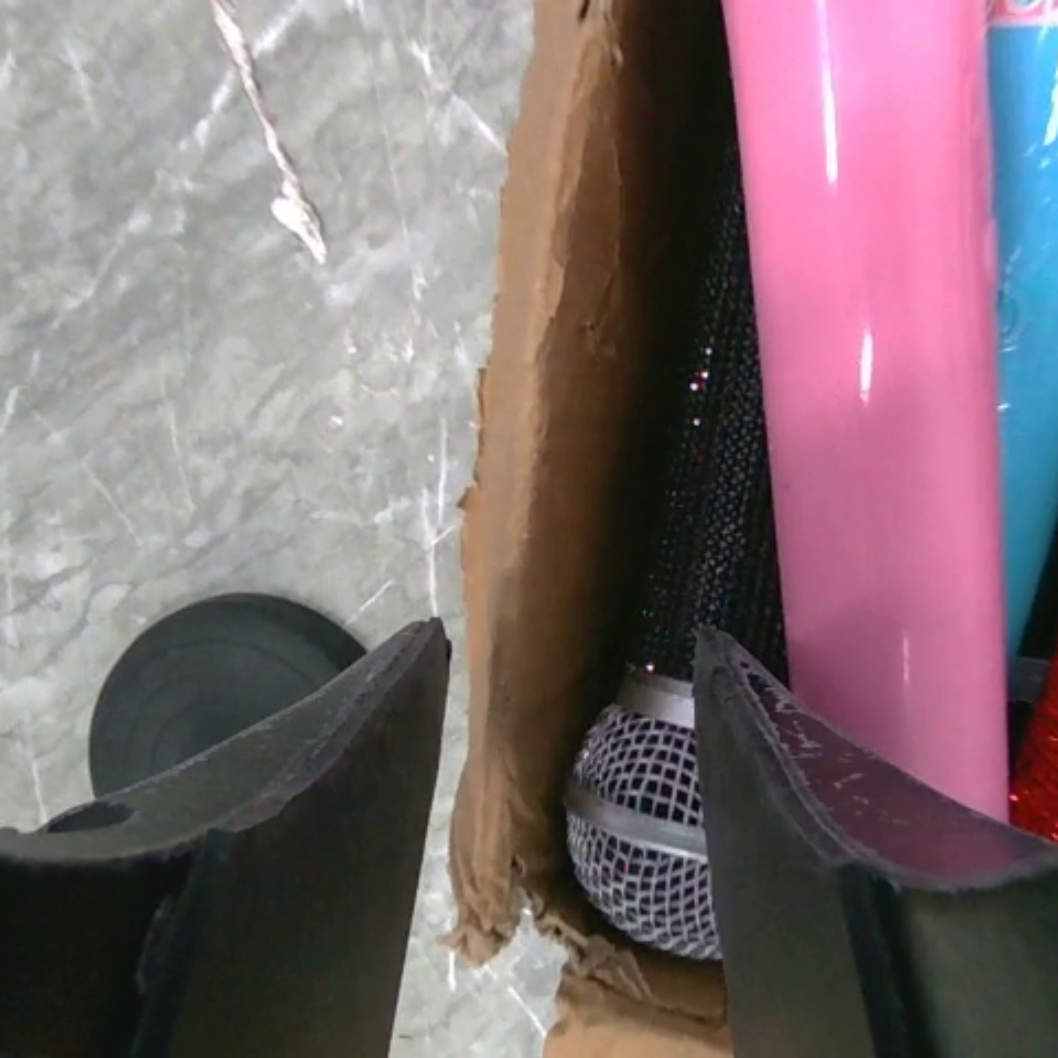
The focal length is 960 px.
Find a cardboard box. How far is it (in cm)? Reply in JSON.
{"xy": [569, 441], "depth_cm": 15.7}
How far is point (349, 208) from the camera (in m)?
0.289
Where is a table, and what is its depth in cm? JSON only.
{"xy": [7, 331], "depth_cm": 31.6}
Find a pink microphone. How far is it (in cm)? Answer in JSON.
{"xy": [878, 397], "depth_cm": 12.8}
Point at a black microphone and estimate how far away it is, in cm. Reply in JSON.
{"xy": [713, 530], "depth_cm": 16.1}
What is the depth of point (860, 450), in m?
0.129
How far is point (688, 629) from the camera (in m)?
0.162
